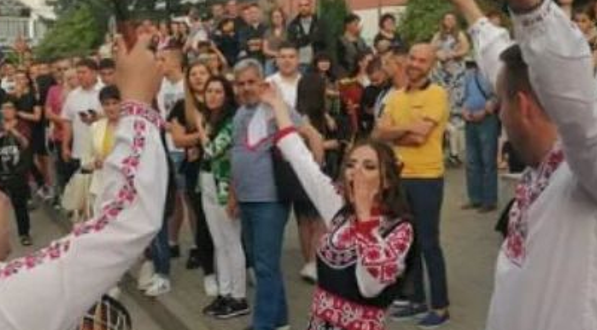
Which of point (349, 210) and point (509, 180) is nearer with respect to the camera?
point (349, 210)

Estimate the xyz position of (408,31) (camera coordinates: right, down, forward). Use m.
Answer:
(4.33, -5.25, 38.73)

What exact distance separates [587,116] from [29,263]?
4.17 ft

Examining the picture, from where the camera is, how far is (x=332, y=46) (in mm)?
14304

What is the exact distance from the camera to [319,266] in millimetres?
4205

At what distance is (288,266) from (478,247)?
185 centimetres

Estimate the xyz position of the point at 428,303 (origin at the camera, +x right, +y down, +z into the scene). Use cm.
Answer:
(97, 105, 743)

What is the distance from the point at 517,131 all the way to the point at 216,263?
17.4 feet

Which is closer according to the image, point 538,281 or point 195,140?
point 538,281

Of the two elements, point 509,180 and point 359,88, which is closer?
point 509,180

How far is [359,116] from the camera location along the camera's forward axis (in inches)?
459

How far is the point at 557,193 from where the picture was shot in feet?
8.54

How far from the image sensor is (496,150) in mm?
11006

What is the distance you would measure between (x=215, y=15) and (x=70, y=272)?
57.7 feet

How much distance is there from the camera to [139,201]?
219 centimetres

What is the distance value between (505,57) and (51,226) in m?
10.8

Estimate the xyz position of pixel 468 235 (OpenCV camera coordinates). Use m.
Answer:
(1.71, 0.71, 9.97)

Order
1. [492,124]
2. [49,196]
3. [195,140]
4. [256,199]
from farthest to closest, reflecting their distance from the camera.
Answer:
[49,196], [492,124], [195,140], [256,199]

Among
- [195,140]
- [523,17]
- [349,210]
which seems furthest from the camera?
[195,140]

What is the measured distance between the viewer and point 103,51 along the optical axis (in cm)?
1326

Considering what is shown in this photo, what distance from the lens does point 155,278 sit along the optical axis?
863 centimetres

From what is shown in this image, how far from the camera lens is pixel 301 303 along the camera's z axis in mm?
7770

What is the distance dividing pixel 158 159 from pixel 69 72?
1217 centimetres
